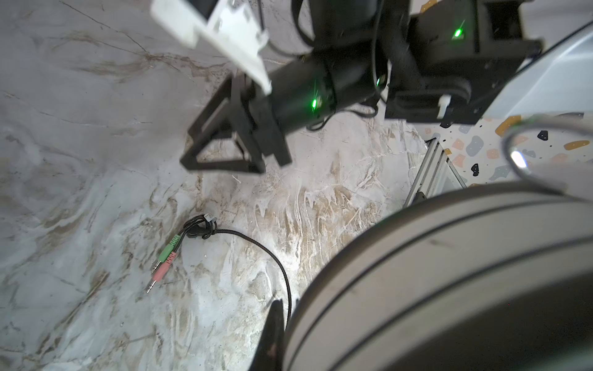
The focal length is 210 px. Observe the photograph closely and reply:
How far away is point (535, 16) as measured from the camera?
0.477ft

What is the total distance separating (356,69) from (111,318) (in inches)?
13.30

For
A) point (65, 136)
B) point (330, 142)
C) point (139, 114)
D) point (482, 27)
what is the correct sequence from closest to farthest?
point (482, 27) → point (65, 136) → point (139, 114) → point (330, 142)

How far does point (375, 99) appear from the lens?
0.200 metres

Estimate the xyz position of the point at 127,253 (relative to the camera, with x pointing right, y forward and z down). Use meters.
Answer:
(-0.191, 0.240, 0.063)

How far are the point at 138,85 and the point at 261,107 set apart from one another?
0.733ft

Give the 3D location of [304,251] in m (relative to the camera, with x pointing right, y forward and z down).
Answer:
(0.020, 0.354, 0.090)

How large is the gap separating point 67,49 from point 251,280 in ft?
1.155

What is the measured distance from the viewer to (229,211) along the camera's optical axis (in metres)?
0.304

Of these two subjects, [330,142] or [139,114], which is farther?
[330,142]

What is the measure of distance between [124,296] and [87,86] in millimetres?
236

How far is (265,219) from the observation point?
329mm

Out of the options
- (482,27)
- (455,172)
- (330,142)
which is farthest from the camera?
(455,172)

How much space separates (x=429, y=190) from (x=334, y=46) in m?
0.556

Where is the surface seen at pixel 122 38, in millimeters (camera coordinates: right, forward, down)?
(-227, 277, -196)

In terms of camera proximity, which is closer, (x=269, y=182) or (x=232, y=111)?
(x=232, y=111)

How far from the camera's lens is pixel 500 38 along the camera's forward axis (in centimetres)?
15.1

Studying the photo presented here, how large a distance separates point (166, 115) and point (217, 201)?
13.0 centimetres

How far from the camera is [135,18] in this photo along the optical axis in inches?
11.39

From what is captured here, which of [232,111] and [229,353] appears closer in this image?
[232,111]

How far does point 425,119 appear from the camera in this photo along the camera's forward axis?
169mm

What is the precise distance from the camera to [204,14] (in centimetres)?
13.7

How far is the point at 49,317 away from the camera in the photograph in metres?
0.203
